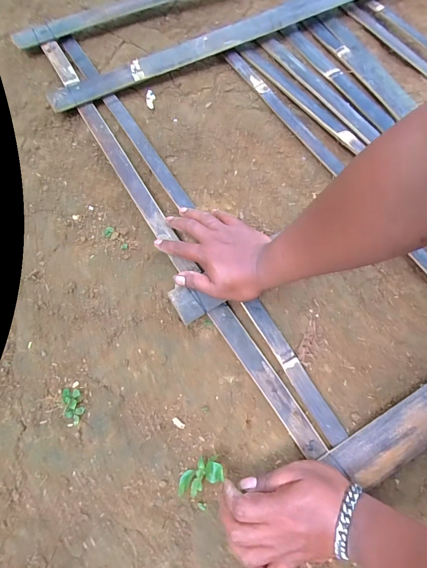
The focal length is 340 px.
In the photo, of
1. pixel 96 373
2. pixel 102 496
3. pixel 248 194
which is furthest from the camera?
pixel 248 194

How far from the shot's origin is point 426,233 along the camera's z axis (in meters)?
0.26

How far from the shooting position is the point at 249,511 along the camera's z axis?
1.073ft

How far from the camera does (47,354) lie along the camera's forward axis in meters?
0.43

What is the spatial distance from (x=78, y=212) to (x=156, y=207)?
0.12m

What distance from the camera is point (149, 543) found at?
36.1 centimetres

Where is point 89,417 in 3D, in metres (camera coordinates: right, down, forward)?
(-0.148, 0.159, 0.405)

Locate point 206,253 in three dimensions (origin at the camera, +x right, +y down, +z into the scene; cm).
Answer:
(-0.9, -3.9, 43.7)

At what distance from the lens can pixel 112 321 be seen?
1.498 ft

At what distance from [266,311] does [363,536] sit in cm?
25.3

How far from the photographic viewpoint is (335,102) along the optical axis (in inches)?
24.37

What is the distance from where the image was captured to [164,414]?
419 millimetres

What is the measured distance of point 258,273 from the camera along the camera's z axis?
409mm

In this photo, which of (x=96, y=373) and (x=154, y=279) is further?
(x=154, y=279)

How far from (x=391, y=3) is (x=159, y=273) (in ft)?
2.68

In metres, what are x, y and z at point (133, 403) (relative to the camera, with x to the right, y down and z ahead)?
(-0.099, 0.148, 0.420)

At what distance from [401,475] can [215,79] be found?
0.68m

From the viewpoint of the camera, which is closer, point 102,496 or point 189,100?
point 102,496

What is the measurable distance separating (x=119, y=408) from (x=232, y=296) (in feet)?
0.64

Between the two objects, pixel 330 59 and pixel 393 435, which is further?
pixel 330 59

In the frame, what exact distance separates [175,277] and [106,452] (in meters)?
0.22

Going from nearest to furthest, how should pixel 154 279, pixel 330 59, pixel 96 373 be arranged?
pixel 96 373 → pixel 154 279 → pixel 330 59

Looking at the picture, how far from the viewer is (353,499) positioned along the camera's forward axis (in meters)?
0.33
